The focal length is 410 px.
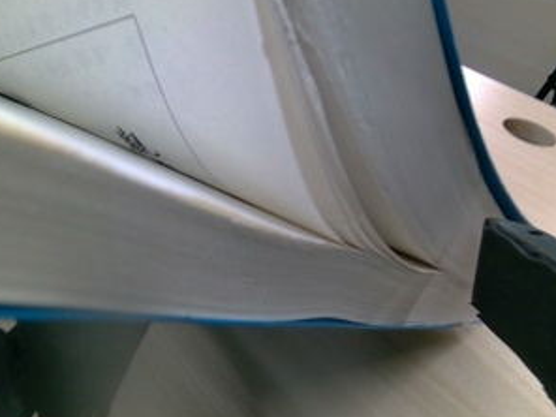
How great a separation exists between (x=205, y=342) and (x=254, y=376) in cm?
2.7

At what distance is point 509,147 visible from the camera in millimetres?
354

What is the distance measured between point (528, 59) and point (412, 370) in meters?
1.469

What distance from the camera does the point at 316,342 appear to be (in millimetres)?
191

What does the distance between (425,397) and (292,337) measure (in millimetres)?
64

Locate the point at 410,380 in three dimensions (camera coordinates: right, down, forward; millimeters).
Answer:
(60, 78, 182)

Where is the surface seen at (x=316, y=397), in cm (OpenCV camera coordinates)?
(1.6, 8.0, 17.2)

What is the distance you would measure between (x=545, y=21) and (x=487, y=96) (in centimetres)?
111.0

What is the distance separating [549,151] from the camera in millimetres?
359

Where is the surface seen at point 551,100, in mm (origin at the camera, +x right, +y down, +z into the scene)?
(707, -279, 1049)

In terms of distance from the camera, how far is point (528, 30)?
1289mm

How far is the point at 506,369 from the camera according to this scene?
0.193 meters

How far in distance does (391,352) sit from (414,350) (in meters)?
0.012

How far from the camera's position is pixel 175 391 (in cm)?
16.6

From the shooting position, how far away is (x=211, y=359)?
0.178 metres

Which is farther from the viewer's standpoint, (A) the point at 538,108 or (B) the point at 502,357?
(A) the point at 538,108

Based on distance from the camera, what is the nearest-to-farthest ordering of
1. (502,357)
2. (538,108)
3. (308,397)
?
(308,397), (502,357), (538,108)

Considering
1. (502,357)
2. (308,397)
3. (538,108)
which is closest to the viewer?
(308,397)

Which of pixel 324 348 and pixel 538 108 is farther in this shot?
pixel 538 108

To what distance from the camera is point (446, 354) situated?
0.640 ft

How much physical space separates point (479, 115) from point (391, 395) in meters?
0.312

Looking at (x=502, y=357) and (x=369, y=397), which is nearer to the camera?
(x=369, y=397)

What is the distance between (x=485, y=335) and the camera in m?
0.206
